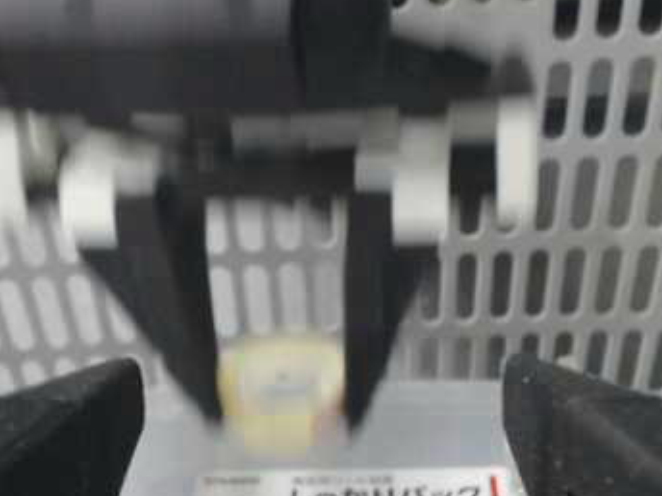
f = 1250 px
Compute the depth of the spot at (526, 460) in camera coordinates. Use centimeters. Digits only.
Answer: 14.5
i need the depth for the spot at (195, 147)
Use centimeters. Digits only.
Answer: 28.1
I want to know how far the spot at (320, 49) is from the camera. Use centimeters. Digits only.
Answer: 25.6
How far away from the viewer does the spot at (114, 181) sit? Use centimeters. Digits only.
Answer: 28.3
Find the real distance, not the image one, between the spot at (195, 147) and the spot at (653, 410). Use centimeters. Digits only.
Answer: 17.4
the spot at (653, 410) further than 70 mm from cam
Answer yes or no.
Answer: yes
